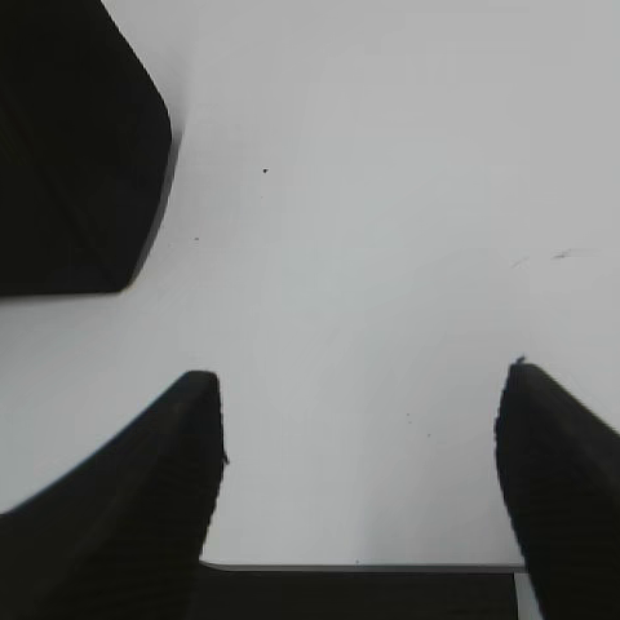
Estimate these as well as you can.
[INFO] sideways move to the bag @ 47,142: left: 0.160 m
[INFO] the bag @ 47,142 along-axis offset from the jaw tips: 0.241 m
